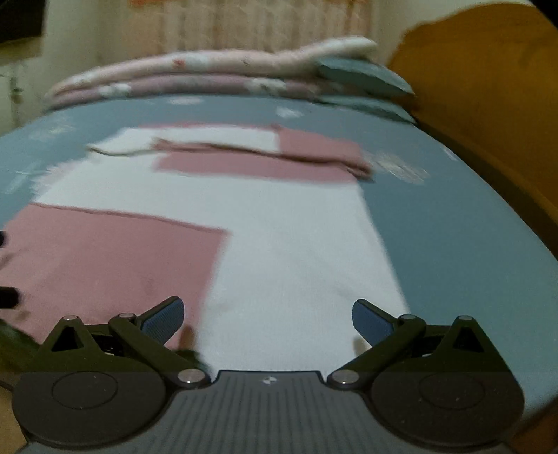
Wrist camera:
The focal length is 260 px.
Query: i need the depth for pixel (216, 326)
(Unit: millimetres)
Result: Around 155 mm.
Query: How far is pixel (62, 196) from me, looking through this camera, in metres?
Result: Around 0.255 m.
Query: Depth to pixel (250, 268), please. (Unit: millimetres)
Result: Around 199 mm.
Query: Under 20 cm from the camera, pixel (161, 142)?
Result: Nope.
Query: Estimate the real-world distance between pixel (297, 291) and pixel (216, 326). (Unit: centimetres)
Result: Around 6.3 cm.
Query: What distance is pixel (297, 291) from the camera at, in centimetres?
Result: Around 18.4 cm.
